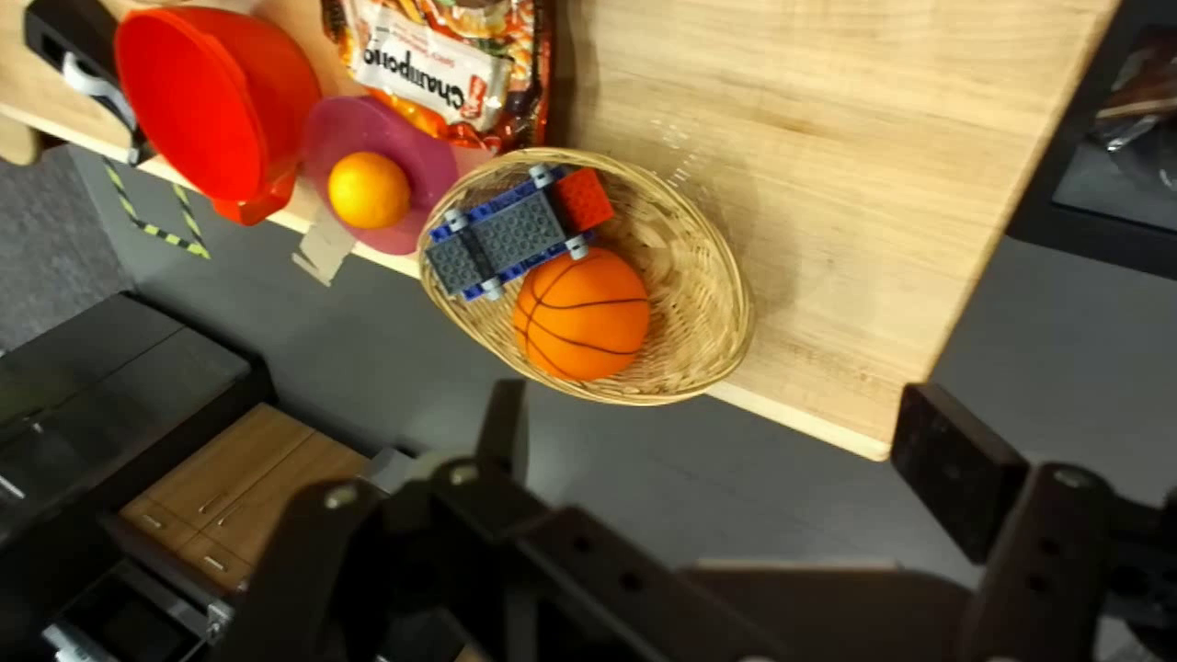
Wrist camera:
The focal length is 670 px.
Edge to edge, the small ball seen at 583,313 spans 8.5 centimeters.
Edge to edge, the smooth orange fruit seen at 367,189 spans 5.7 centimeters.
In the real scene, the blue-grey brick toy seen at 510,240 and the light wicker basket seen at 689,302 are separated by 12.2 centimeters, point to point.
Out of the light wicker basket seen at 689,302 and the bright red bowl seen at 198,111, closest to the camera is the light wicker basket.
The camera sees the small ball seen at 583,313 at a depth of 39.5 centimeters.
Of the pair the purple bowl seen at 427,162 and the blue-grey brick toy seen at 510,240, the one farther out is the purple bowl.
